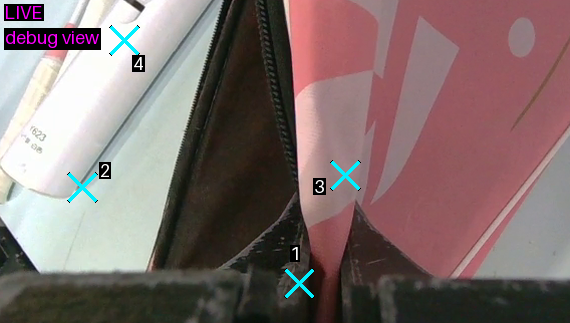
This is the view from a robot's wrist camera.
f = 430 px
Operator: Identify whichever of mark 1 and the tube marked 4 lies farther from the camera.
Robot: The tube marked 4
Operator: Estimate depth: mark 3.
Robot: 10.2 cm
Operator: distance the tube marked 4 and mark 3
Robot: 34.5 cm
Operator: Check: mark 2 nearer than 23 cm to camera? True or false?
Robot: False
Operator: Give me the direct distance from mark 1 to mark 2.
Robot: 41.5 cm
